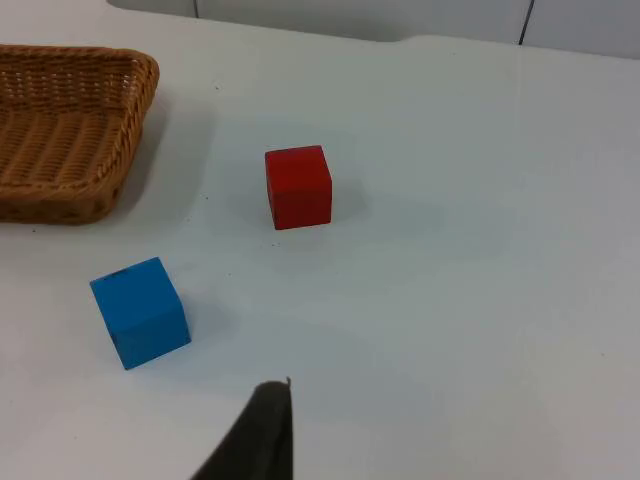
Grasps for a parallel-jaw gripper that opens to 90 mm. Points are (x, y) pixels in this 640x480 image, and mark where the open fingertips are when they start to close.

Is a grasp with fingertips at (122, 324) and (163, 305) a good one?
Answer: No

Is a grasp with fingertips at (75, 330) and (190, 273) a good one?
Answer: Yes

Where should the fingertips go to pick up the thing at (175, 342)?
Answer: [[94, 339], [191, 298]]

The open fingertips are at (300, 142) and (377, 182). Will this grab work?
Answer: No

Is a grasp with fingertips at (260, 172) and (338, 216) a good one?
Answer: Yes

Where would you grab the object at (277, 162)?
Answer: [[257, 199], [338, 188]]

